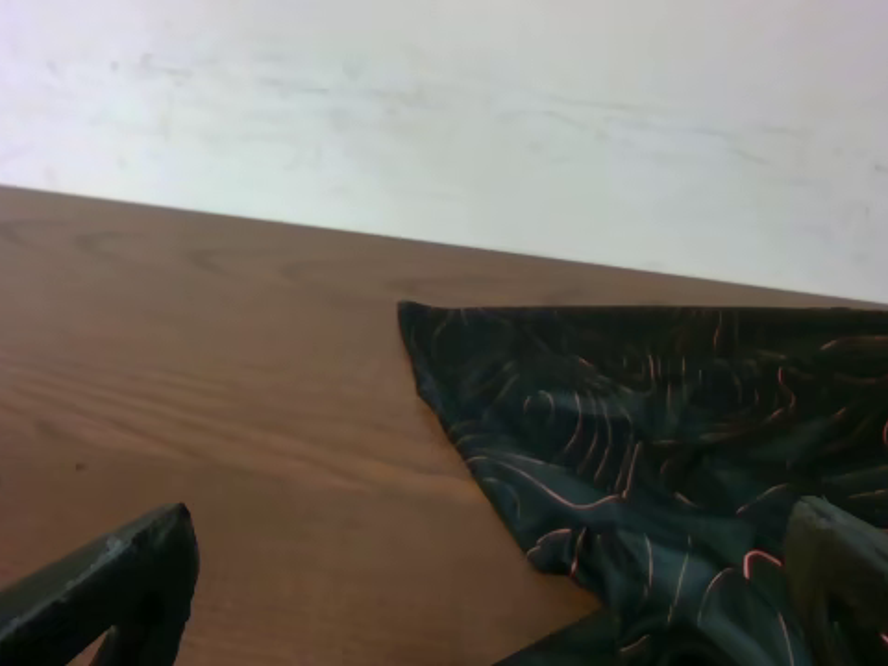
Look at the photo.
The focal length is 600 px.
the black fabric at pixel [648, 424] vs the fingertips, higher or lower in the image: higher
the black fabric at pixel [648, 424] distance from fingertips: 30.4 centimeters
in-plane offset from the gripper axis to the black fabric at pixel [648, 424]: right 10.2 centimeters and down 14.0 centimeters
